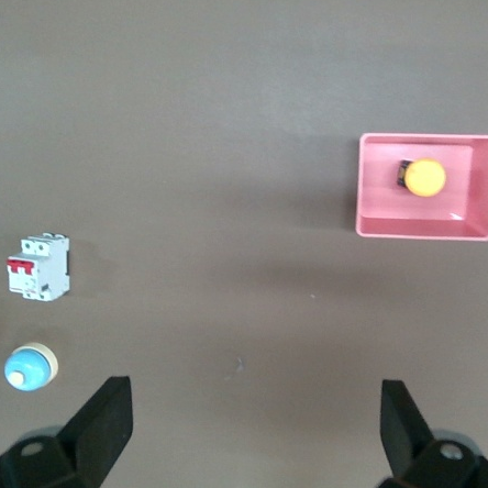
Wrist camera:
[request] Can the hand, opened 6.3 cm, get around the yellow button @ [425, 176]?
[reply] Yes.
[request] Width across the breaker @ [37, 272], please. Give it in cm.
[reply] 7.0 cm or so.
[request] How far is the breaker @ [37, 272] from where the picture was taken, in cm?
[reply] 50.9 cm or so.
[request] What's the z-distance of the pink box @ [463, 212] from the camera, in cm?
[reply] Around 51.3 cm.
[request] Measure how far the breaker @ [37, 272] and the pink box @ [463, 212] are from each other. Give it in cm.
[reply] It comes to 51.9 cm.
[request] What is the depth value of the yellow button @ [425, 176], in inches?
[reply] I'd say 16.7 in.
